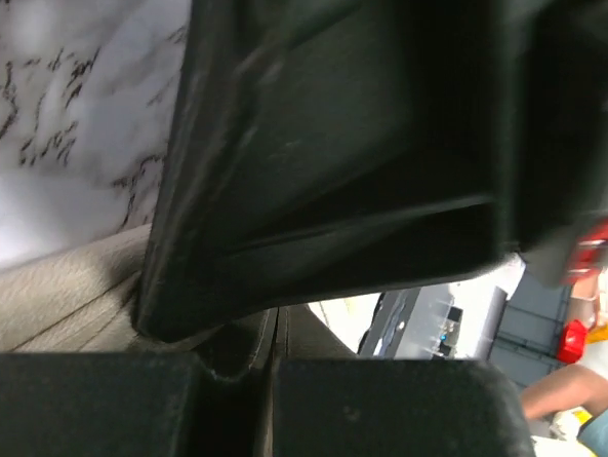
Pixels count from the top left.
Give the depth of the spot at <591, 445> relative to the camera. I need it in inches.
32.5in.
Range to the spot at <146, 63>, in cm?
8.9cm.
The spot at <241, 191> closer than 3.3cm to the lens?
No.
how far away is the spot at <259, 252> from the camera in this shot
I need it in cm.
7.7cm.
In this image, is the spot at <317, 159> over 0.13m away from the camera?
No.
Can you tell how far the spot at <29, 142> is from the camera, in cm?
7.2cm.
